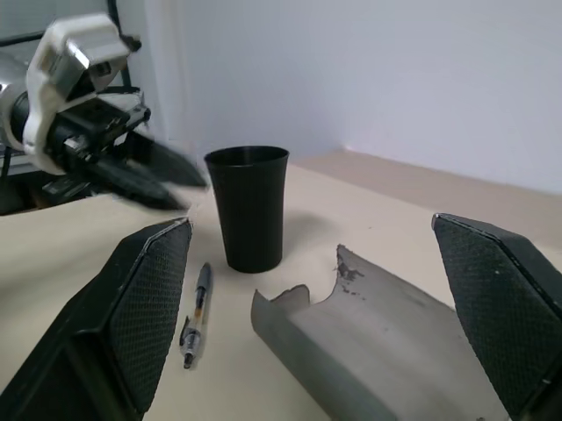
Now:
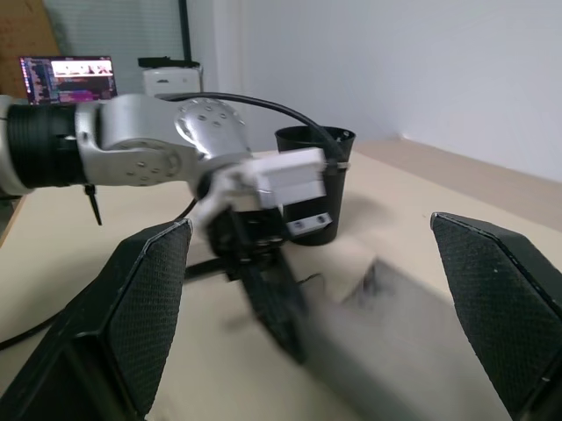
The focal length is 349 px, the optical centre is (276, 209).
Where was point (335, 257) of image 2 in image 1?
[281, 282]
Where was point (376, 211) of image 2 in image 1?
[322, 228]
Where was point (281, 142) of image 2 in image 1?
[212, 169]
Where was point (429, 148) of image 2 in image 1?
[372, 158]
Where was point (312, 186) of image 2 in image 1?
moved
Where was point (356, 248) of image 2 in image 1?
[303, 270]
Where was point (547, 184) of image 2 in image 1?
[482, 184]
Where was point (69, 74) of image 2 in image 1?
out of view
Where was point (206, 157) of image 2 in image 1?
moved
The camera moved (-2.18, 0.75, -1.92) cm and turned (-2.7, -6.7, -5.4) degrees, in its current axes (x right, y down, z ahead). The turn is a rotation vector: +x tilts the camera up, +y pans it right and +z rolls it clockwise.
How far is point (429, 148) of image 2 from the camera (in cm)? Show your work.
Same point in image 1: (372, 158)
Lens distortion: small
With the camera's turn undone = (372, 158) rotated by (2.7, 6.7, 5.4) degrees = (424, 150)
Disparity in x = 424 - 429 = -5 px, too small to triangulate
Depth by eye ~ 74.0 cm
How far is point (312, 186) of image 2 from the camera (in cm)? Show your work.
Same point in image 1: it moved, so can't triangulate
Depth by eye ~ 19.7 cm
